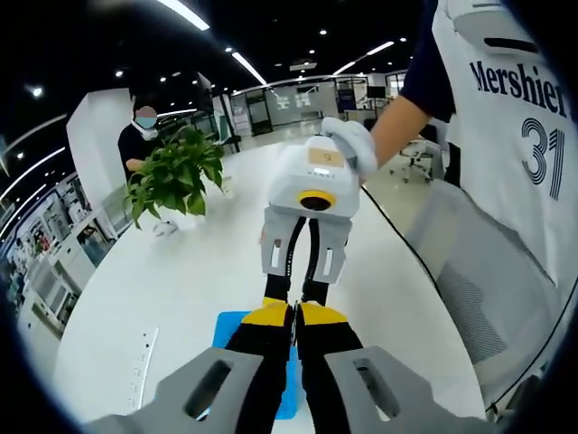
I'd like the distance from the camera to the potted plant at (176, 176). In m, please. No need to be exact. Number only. 0.45
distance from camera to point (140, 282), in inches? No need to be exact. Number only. 17
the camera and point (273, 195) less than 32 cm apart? yep
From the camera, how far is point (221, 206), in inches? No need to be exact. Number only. 29
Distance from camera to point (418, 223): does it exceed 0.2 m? yep
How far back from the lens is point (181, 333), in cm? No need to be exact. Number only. 29
